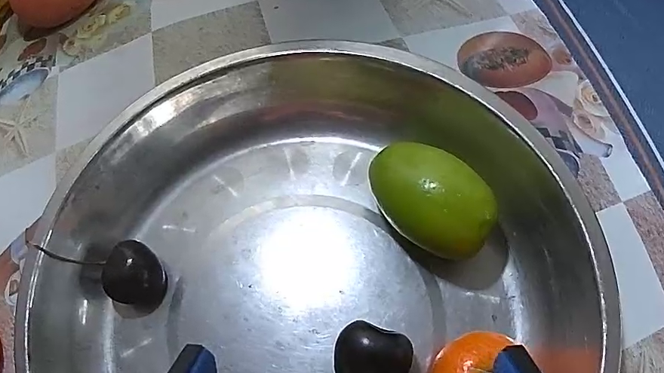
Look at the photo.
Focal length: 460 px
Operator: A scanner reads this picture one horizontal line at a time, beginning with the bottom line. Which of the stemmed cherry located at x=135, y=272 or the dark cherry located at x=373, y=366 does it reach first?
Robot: The dark cherry.
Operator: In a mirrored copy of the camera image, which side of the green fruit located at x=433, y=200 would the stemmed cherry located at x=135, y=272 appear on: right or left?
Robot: Right.
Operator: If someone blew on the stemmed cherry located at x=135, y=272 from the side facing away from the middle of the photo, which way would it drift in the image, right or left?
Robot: Right.
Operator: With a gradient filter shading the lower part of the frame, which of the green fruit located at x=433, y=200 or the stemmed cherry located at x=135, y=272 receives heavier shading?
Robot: The stemmed cherry.
